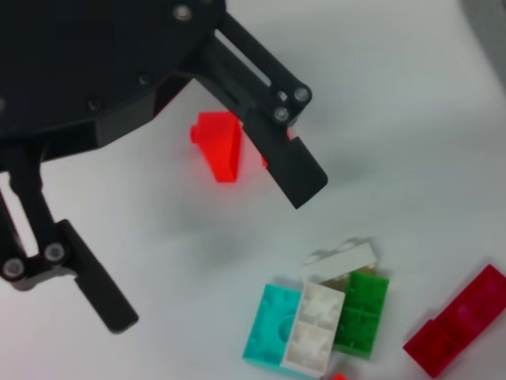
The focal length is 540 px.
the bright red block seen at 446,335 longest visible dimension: 4.8 centimeters.
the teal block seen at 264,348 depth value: 20.5 centimeters.
